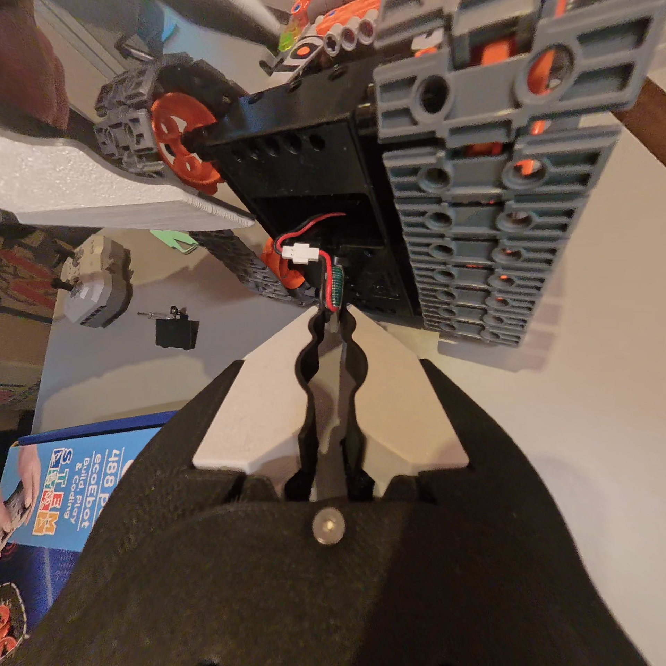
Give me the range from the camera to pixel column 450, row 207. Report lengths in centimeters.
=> It's about 6.5 centimeters away.
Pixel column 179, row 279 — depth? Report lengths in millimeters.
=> Its depth is about 281 millimeters.
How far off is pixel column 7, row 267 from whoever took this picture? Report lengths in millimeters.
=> It's about 1647 millimeters away.
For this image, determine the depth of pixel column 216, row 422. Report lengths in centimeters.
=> I'd estimate 7.2 centimeters.
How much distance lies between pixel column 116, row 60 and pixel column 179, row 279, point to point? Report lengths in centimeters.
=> That's roughly 419.7 centimeters.
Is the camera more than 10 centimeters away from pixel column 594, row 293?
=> Yes
